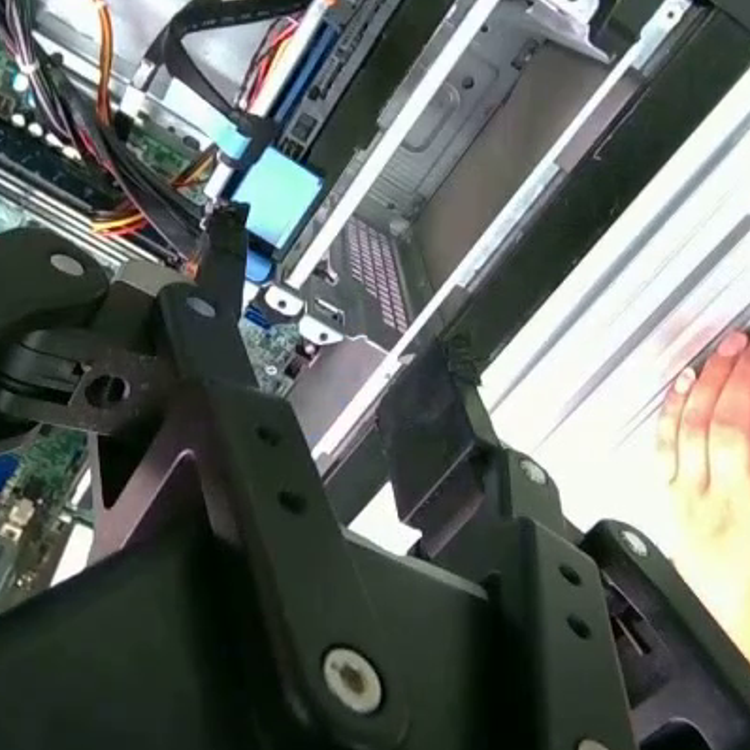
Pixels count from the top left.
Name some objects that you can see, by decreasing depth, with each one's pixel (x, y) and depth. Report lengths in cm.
green motherboard: [48, 464], 46.6 cm
green motherboard: [270, 349], 41.6 cm

